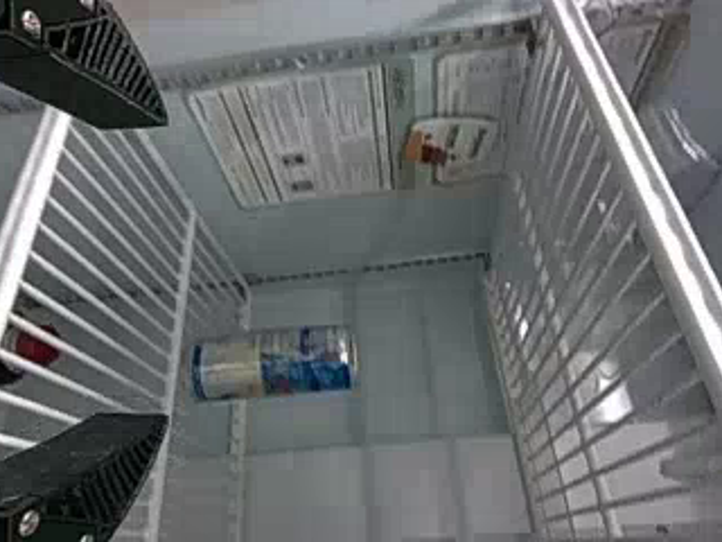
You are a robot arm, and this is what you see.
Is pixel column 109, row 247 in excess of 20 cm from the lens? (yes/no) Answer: Yes
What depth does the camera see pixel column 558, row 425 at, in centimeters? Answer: That's 38.9 cm.
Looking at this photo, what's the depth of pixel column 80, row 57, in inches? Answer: Looks like 4.9 in.
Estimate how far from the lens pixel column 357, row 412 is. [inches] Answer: Maybe 20.4 in.
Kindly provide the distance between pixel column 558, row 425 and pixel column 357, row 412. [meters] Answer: They're about 0.207 m apart.
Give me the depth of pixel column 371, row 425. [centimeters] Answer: The camera is 51.1 cm from pixel column 371, row 425.
